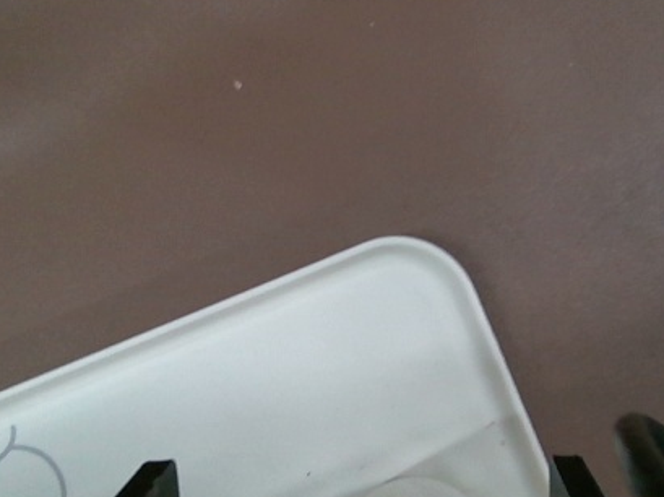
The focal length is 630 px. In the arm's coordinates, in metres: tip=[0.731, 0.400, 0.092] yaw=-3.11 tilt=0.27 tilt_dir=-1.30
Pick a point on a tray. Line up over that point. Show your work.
Tray: at (353, 374)
Spot straight below the gripper: (391, 420)
Gap right in the image ~ -0.014 m
Gap up in the image ~ 0.018 m
Image right, in the arm's axes = (cos(yaw), sin(yaw)) = (cos(-3.11), sin(-3.11)) = (-1.000, -0.032)
Image up, in the arm's axes = (-sin(yaw), cos(yaw)) = (0.032, -1.000)
Move = gap right * image right + gap up * image up = -0.014 * (-1.000, -0.032) + 0.018 * (0.032, -1.000) = (0.015, -0.018) m
Target = tip + move = (0.731, 0.400) + (0.015, -0.018) = (0.746, 0.382) m
Distance to move = sqrt(0.015**2 + (-0.018)**2) = 0.023 m
Lined up to begin with (within 0.02 m)? 0.023 >= 0.02, so no
